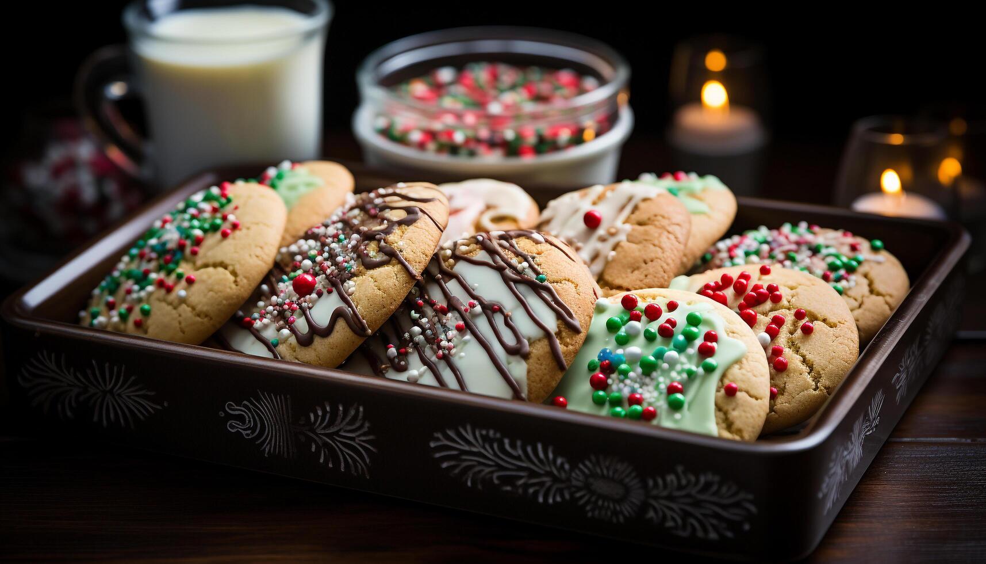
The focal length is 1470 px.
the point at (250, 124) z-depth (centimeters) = 65.1
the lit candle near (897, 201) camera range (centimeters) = 62.5
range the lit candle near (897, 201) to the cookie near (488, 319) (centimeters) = 23.4
